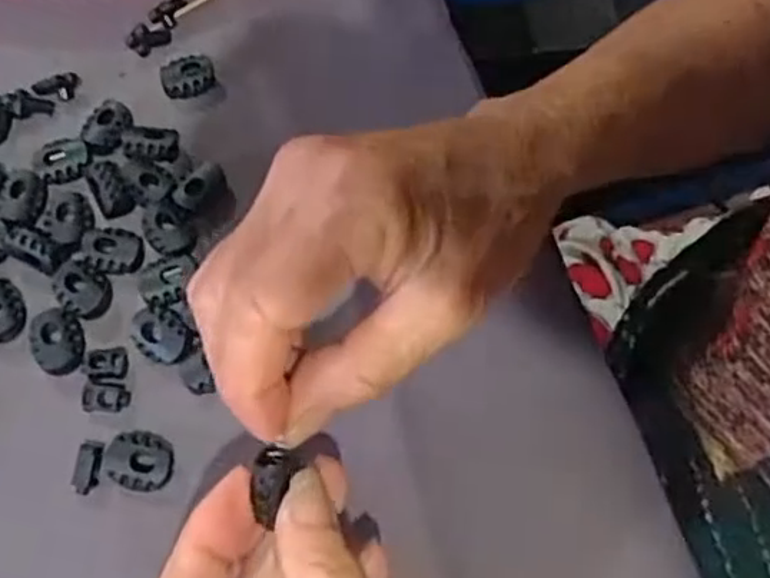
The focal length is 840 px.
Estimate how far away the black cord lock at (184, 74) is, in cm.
34.5
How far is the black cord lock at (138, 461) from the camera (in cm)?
27.8
